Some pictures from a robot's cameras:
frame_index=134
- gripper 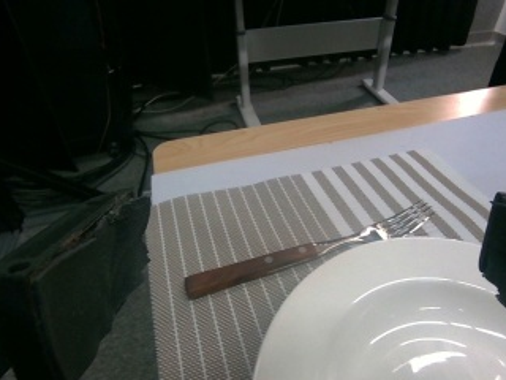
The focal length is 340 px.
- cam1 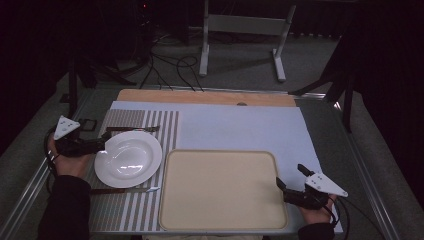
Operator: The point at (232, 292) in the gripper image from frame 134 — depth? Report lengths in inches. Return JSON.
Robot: {"answer_in": 9.6}
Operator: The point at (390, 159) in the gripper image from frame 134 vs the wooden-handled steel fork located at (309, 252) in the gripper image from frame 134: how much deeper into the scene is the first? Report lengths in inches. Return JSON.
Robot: {"answer_in": 3.8}
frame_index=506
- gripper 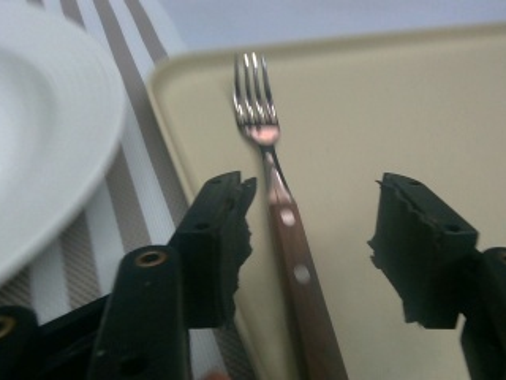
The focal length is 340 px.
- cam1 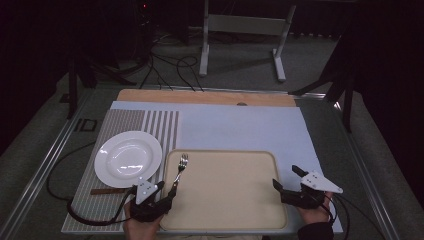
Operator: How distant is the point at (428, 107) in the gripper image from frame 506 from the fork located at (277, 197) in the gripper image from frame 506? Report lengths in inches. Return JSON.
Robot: {"answer_in": 5.7}
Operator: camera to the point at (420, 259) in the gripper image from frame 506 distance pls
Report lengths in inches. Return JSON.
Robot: {"answer_in": 3.0}
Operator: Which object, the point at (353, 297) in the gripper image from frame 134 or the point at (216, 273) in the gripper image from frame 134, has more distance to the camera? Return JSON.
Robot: {"answer": "point at (216, 273) in the gripper image from frame 134"}
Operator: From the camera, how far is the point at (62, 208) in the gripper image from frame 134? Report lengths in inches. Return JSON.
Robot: {"answer_in": 48.9}
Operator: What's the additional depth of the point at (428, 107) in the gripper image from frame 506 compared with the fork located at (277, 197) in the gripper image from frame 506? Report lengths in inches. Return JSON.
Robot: {"answer_in": 2.7}
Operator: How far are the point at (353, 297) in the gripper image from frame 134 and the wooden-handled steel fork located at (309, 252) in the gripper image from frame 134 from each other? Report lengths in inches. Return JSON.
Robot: {"answer_in": 2.3}
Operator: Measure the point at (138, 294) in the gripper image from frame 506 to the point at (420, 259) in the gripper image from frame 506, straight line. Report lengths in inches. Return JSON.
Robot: {"answer_in": 2.4}
